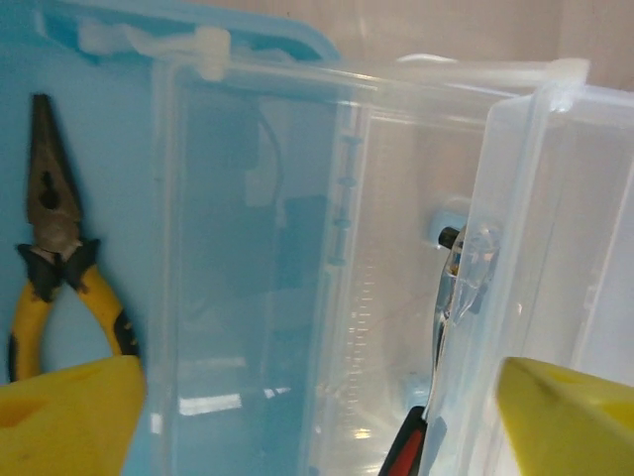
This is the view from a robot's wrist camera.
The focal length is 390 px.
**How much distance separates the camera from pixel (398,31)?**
202 mm.

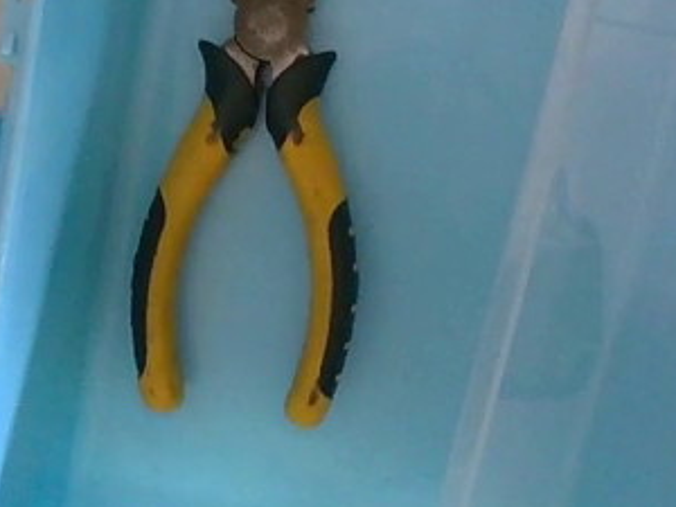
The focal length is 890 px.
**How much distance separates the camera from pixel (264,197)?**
233 mm.

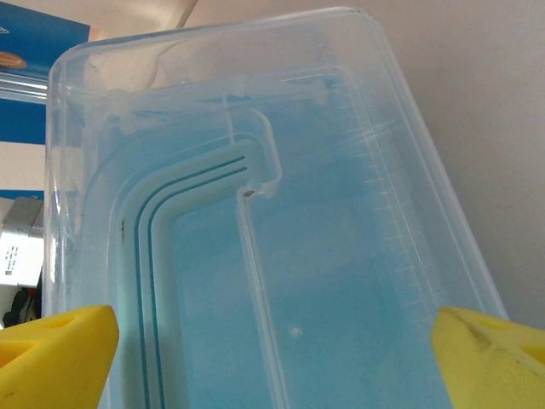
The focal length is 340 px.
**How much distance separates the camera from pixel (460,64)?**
171 mm.

